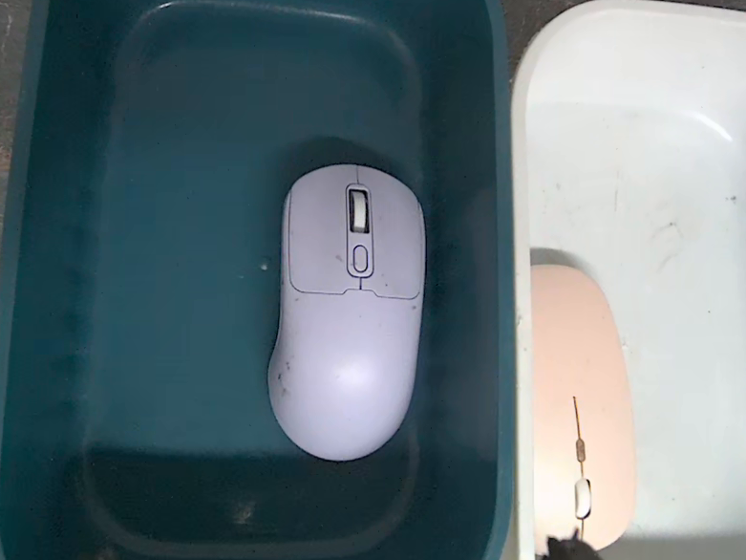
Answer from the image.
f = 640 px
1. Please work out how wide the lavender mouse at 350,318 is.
My estimate is 5.4cm.
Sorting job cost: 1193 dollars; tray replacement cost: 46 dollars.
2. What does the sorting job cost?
The sorting job costs 1193 dollars.
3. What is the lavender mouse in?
The lavender mouse is in a dark teal tray.
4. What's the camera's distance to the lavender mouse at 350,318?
The camera is 23.8cm from the lavender mouse at 350,318.
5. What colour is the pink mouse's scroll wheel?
The pink mouse's scroll wheel is white.
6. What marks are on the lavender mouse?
Small dark smudges
